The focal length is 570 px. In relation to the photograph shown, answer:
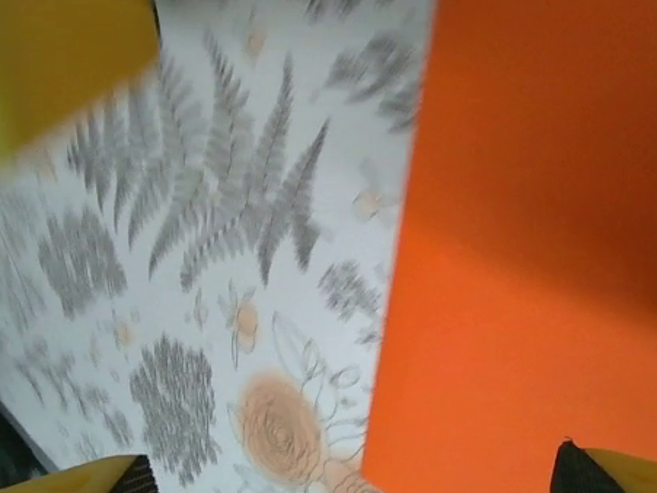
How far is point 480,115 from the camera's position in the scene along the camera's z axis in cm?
15.4

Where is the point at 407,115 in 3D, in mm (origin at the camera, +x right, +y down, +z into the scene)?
(23, -38, 168)

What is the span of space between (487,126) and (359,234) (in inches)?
2.05

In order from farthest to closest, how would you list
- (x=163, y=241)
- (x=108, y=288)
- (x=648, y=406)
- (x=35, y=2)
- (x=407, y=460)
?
(x=108, y=288) → (x=163, y=241) → (x=407, y=460) → (x=648, y=406) → (x=35, y=2)

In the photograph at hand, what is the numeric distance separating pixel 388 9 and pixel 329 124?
0.127 feet

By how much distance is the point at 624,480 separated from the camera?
0.243 feet

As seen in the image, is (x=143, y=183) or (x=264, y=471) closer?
(x=264, y=471)

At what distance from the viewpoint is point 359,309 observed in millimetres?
183

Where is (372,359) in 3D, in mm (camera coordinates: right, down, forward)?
(14, 36, 181)

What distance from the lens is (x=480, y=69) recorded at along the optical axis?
15.3 cm

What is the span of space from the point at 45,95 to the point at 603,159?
0.120 metres

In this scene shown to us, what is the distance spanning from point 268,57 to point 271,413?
127 millimetres

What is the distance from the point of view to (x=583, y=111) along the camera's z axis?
138 mm

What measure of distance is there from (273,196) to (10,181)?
0.193m

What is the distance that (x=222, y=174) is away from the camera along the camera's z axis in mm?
216

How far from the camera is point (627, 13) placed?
0.430 feet

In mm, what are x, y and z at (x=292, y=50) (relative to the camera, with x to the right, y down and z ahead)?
(-12, -65, 192)

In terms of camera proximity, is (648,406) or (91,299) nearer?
(648,406)

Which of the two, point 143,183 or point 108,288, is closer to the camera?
point 143,183

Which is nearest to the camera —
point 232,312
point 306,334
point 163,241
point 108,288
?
point 306,334

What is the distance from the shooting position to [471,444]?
16.2 centimetres

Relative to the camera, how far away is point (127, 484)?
83mm

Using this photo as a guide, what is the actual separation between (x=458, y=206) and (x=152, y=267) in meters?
0.143
